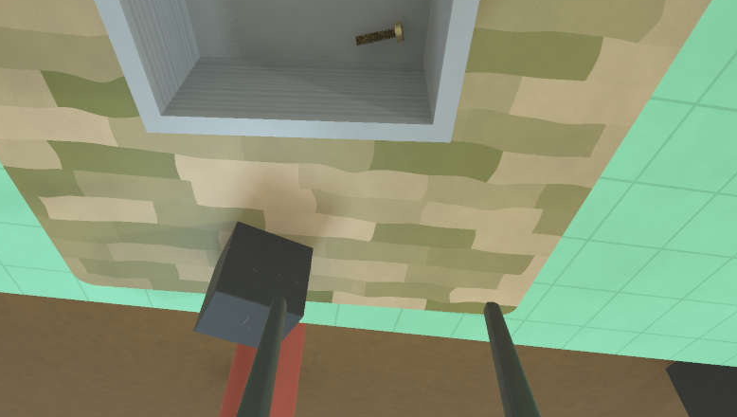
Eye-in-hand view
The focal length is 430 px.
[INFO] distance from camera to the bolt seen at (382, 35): 0.163 meters
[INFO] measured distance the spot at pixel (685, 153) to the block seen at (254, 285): 0.227 meters
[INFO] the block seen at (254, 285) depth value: 0.228 meters
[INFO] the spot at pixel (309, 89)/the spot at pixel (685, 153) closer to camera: the spot at pixel (309, 89)
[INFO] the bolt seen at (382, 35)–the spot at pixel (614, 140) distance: 0.125 meters
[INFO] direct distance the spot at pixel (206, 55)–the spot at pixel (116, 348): 2.444 meters
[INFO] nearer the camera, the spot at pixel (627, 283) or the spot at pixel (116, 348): the spot at pixel (627, 283)
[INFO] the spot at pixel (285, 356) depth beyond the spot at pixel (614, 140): 0.337 meters
